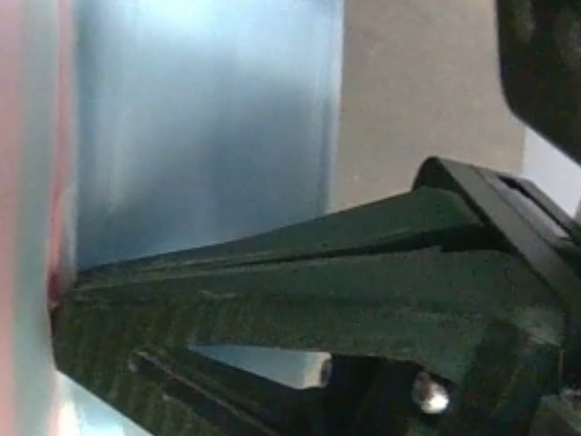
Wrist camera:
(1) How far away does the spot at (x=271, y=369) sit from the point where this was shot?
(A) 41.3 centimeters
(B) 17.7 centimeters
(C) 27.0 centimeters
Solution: (B) 17.7 centimeters
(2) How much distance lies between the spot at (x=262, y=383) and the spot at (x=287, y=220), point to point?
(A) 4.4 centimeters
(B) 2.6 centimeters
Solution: (A) 4.4 centimeters
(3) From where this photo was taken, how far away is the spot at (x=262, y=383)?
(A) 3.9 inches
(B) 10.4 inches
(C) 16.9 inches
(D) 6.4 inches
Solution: (D) 6.4 inches
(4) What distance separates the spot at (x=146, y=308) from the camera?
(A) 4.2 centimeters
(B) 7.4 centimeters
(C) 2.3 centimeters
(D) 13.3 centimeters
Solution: (D) 13.3 centimeters
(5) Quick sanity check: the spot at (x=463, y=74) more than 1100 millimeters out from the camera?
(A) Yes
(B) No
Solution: (B) No
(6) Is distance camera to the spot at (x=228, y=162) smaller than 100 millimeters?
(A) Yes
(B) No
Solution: (B) No
